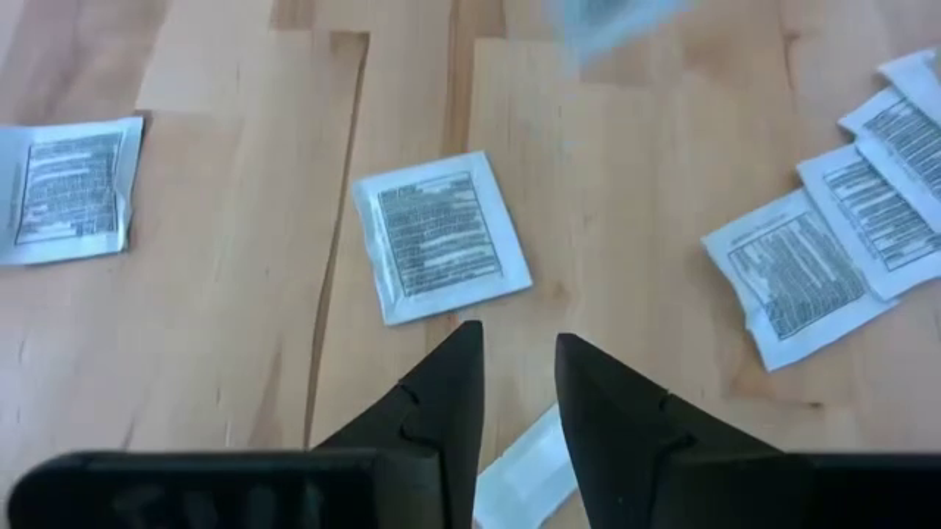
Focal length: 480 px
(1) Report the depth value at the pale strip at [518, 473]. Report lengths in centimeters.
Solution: Its depth is about 14.4 centimeters.
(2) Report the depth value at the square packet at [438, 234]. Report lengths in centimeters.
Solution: Its depth is about 16.8 centimeters.
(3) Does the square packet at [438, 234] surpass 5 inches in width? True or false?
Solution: False
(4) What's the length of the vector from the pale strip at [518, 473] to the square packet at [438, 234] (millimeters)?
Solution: approx 82 millimeters
